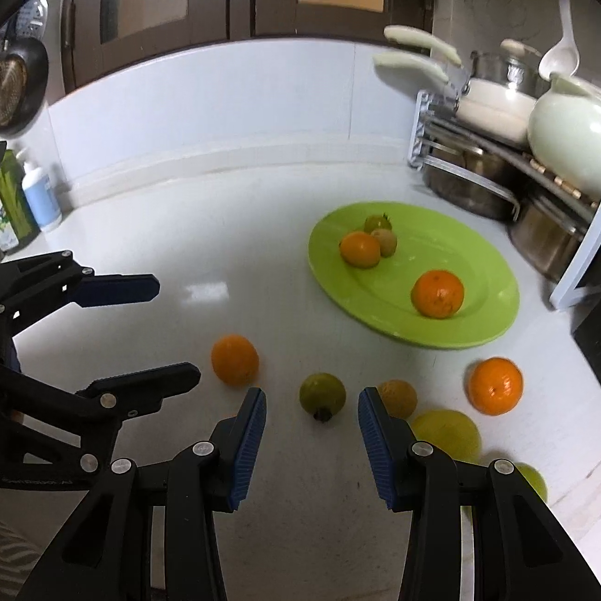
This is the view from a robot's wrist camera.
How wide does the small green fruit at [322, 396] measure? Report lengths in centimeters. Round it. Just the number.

3

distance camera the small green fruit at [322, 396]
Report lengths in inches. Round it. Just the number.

6

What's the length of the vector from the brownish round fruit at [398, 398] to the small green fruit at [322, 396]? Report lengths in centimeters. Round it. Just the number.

5

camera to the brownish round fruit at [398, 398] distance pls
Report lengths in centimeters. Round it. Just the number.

16

